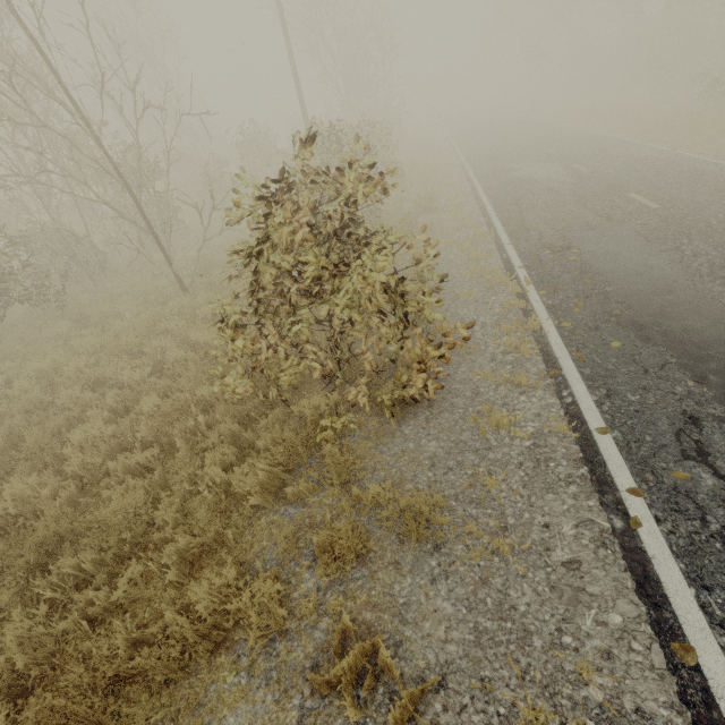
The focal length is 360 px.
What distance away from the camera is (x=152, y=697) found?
10.1ft

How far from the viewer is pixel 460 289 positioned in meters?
7.83

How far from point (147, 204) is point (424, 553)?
1593cm

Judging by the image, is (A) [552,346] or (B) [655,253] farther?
(B) [655,253]

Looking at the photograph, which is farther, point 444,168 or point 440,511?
point 444,168

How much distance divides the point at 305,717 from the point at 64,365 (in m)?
7.87

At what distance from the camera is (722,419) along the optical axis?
388 cm

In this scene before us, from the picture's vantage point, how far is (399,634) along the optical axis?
301 cm

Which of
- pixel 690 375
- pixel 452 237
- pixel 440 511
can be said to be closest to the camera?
pixel 440 511

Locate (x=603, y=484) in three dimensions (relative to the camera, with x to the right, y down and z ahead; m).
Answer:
(2.43, 1.23, 3.65)

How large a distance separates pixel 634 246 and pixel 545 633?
25.3ft

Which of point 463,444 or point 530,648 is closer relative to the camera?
point 530,648

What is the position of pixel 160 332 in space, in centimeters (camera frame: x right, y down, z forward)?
(-488, -72, 874)

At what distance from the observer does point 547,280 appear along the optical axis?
7.12 metres

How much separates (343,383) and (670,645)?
176 inches

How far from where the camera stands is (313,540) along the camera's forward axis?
3.50 metres

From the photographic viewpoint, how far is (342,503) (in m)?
3.96

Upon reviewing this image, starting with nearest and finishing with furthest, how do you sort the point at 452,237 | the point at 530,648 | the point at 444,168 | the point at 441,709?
the point at 441,709 < the point at 530,648 < the point at 452,237 < the point at 444,168

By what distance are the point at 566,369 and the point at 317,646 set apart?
439 centimetres

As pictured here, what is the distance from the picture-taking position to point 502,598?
309cm

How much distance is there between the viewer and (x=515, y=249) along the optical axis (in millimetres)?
8633

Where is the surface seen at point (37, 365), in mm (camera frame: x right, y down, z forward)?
(-6830, 60, 7629)
